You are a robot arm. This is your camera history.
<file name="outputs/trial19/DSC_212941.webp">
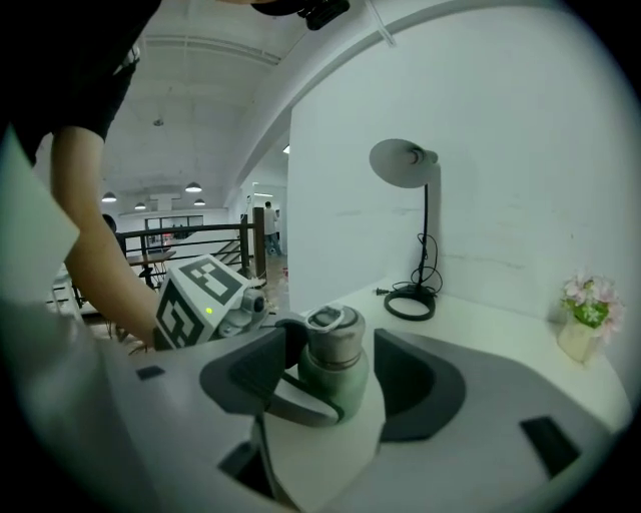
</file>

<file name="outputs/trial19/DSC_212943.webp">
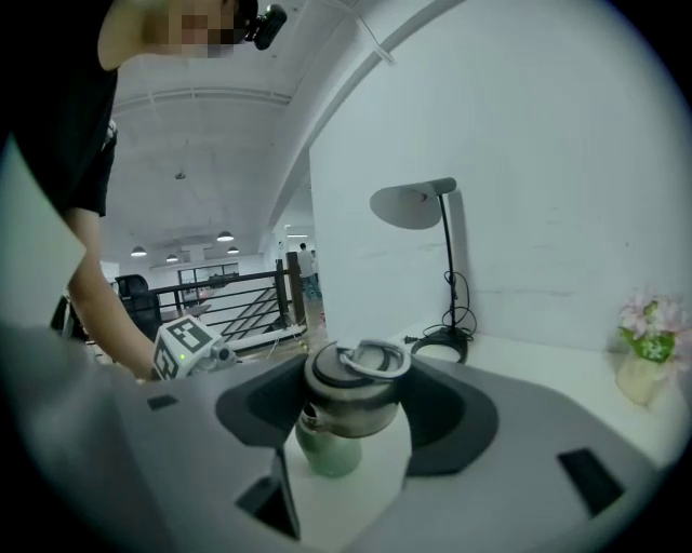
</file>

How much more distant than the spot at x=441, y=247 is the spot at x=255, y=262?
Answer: 518.2cm
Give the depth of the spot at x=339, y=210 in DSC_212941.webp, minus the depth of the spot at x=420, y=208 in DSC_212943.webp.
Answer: 46.6cm
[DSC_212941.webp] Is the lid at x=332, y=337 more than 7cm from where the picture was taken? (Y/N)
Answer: Y
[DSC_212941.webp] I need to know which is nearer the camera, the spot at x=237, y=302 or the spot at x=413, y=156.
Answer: the spot at x=237, y=302
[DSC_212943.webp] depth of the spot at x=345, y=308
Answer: 109.4cm
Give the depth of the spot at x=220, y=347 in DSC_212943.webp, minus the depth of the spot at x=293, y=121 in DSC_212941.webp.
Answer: -94.7cm
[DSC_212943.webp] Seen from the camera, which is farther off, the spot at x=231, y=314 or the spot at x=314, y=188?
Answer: the spot at x=231, y=314
